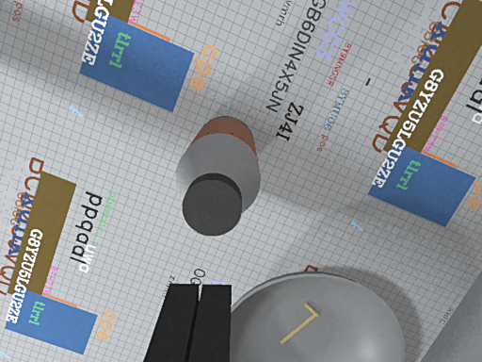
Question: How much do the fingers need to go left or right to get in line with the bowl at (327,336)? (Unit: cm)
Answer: right by 10.5 centimetres

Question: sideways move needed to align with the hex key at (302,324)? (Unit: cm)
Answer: right by 7.8 centimetres

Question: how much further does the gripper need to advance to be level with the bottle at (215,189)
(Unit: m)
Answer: 0.076 metres

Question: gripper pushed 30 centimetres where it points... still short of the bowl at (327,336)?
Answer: nope

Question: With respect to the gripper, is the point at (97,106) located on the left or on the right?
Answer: left

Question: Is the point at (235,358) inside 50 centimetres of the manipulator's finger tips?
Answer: yep

